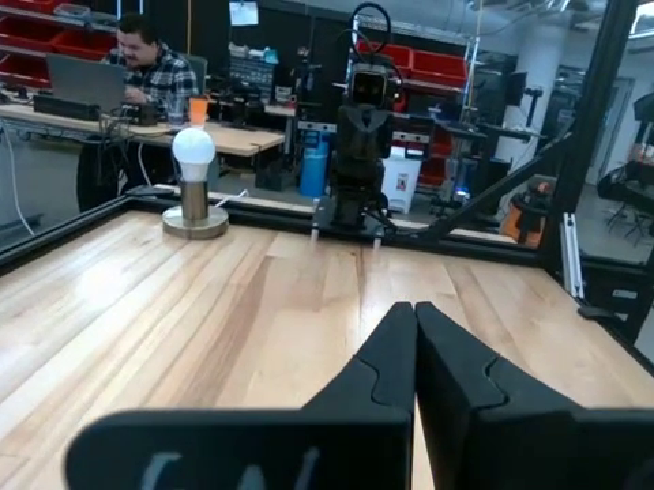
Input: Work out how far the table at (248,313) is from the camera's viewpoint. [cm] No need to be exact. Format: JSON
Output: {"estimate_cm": 49}
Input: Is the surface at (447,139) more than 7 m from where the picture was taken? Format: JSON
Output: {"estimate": false}
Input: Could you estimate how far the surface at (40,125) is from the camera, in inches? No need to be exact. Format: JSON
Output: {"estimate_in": 77}
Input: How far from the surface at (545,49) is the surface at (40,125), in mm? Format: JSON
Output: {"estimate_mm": 4036}
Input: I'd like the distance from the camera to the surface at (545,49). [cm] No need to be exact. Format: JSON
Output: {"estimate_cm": 395}
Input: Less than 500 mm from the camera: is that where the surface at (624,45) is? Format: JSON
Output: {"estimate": false}
